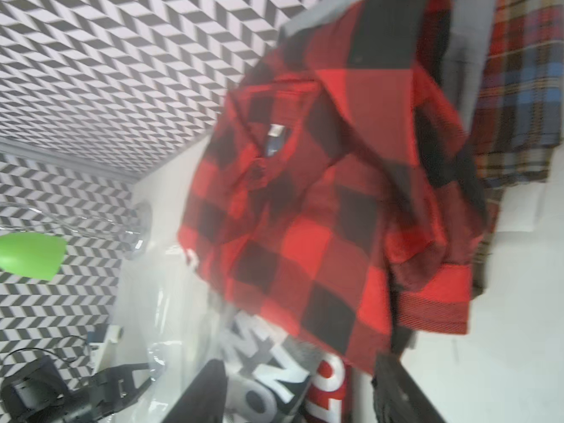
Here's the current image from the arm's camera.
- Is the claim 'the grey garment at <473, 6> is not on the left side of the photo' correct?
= yes
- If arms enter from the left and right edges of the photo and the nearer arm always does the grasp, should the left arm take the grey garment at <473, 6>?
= no
